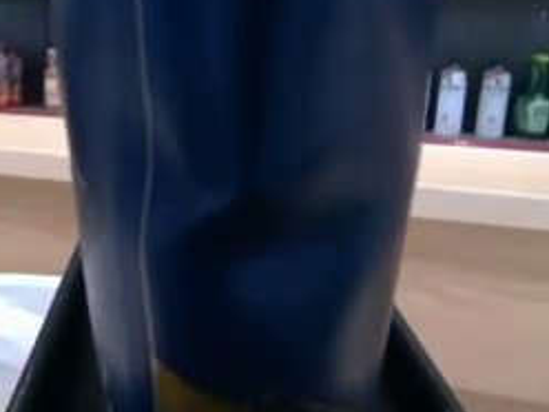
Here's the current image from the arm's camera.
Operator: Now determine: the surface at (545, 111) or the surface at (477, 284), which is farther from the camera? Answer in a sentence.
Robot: The surface at (545, 111) lies farther out.
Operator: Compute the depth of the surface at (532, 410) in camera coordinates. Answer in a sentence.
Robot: I'd say 0.55 metres.
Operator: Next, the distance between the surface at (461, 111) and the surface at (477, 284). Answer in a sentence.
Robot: That's roughly 1.40 metres.
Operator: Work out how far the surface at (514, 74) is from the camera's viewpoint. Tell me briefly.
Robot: 1.94 metres.
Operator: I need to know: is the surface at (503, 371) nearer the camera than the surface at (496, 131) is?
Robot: yep
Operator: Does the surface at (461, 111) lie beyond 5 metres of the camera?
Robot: nope
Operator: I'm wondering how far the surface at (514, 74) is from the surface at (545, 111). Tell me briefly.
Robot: Straight line: 0.18 metres.
